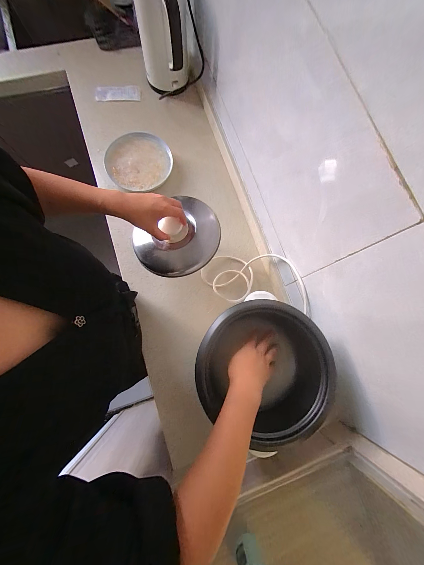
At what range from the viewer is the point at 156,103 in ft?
2.459

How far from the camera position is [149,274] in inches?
23.97

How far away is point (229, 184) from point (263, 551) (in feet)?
2.765

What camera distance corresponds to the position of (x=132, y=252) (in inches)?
24.30

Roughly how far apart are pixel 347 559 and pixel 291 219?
63.8 cm

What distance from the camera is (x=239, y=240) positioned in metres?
0.653

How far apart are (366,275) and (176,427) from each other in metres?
0.503

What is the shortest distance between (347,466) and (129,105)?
1.150 m

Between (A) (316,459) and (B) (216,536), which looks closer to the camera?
(B) (216,536)

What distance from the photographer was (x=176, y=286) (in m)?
0.610

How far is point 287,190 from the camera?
17.74 inches

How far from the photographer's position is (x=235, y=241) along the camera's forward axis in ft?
2.136

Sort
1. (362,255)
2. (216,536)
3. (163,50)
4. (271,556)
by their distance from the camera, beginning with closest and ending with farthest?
1. (216,536)
2. (362,255)
3. (271,556)
4. (163,50)

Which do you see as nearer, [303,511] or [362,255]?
[362,255]

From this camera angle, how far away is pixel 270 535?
0.395 meters

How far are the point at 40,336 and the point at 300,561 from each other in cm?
57.3

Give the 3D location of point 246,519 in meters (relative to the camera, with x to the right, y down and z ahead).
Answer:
(0.063, 0.431, 0.396)

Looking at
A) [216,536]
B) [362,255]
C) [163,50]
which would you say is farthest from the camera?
[163,50]

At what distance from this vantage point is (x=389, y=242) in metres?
0.269

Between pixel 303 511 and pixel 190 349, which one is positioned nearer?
pixel 303 511

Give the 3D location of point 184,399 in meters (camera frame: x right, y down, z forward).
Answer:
(-0.068, 0.292, 0.544)

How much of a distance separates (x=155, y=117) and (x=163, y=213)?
0.548 metres

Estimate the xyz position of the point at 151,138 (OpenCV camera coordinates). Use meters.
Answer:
(-0.189, -0.448, 0.678)
